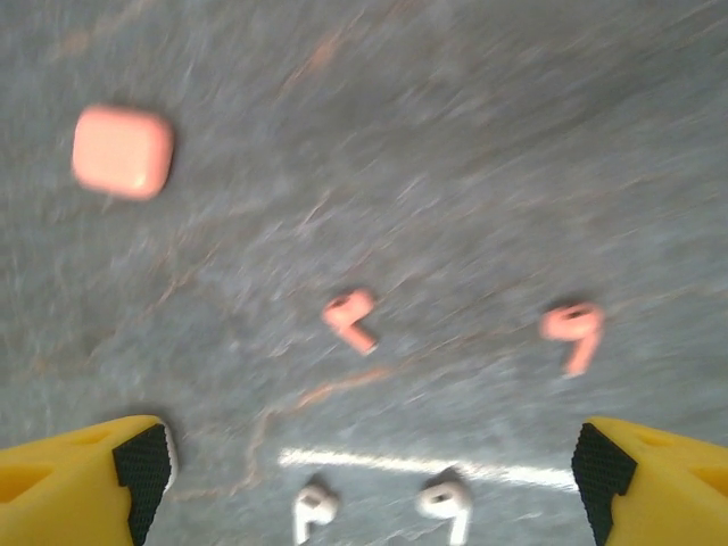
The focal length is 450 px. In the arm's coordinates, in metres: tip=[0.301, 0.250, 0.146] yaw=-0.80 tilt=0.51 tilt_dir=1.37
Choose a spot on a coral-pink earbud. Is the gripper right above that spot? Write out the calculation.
Coral-pink earbud: at (350, 321)
Spot straight below the gripper: (450, 331)
Error right in the picture: about -0.047 m
Error up in the picture: about 0.004 m
Picture right, in the arm's axes = (cos(yaw), sin(yaw)) = (cos(-0.80), sin(-0.80)) = (0.697, -0.717)
Picture up, in the arm's axes = (-sin(yaw), cos(yaw)) = (0.717, 0.697)
Move = error right * picture right + error up * picture up = -0.047 * (0.697, -0.717) + 0.004 * (0.717, 0.697) = (-0.030, 0.036) m
Goal = tip + move = (0.301, 0.250) + (-0.030, 0.036) = (0.271, 0.286) m
Distance to move = sqrt((-0.030)^2 + 0.036^2) = 0.047 m
Lined up (within 0.02 m)? 0.047 >= 0.02, so no
